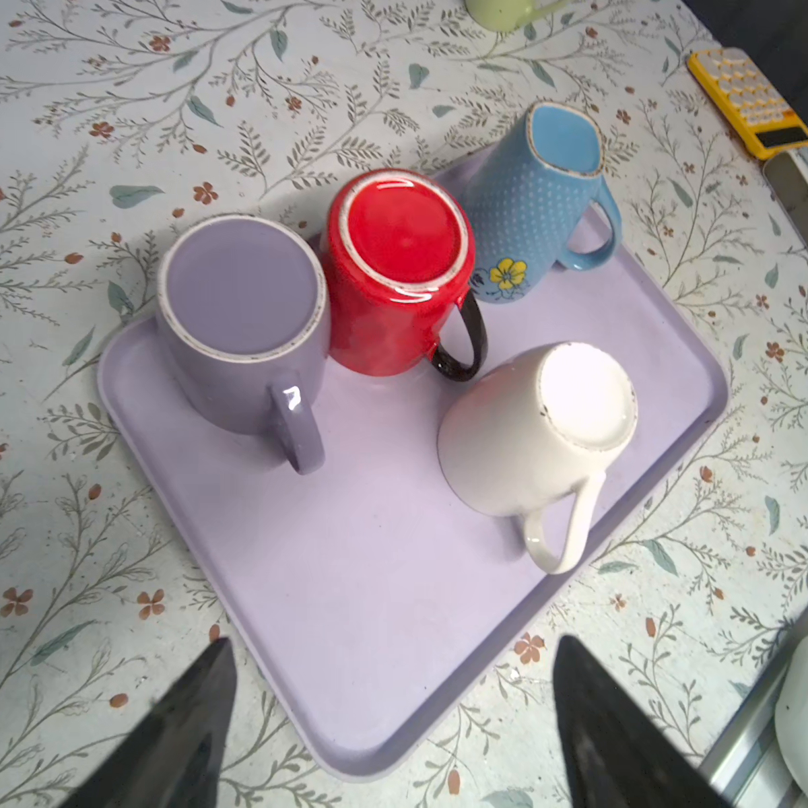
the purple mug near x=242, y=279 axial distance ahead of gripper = 151 mm.
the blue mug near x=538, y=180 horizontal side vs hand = Right.
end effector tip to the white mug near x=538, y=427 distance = 138 mm.
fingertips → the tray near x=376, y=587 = 176 mm.
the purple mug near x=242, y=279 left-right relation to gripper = Left.
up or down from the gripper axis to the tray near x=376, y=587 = Down.
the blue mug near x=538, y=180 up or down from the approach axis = Up.
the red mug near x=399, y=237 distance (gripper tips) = 196 mm.
